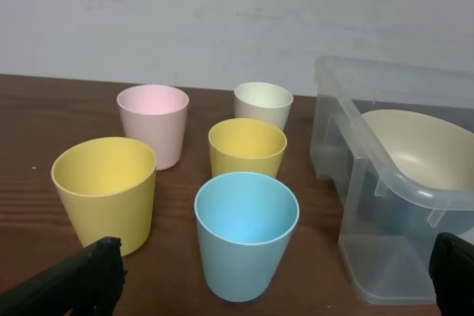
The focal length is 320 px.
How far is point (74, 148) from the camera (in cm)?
26.6
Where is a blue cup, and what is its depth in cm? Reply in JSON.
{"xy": [246, 206], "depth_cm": 27.6}
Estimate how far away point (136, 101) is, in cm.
37.9
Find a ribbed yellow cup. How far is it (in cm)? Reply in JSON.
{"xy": [103, 171], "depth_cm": 29.2}
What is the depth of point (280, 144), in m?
0.33
